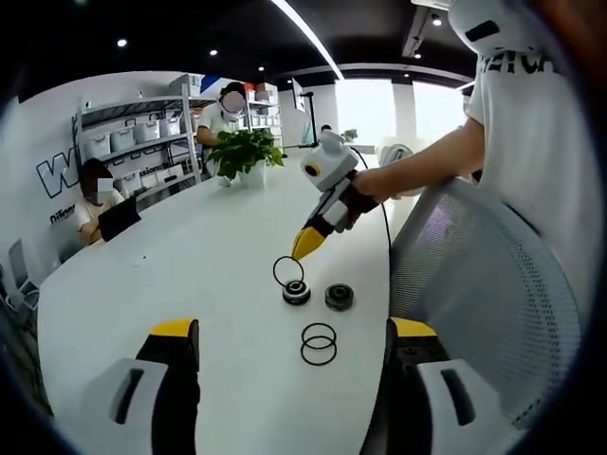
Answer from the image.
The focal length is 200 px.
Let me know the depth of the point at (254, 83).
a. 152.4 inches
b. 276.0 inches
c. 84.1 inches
a.
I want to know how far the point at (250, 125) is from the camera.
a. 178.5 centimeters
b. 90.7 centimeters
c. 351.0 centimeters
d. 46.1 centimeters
c.
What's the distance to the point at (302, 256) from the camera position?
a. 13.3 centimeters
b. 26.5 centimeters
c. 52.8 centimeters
b.
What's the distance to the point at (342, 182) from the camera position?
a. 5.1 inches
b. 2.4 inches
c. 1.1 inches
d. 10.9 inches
d.
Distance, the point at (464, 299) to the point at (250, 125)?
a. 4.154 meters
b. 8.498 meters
a.
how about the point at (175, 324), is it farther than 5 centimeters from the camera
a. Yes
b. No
a.
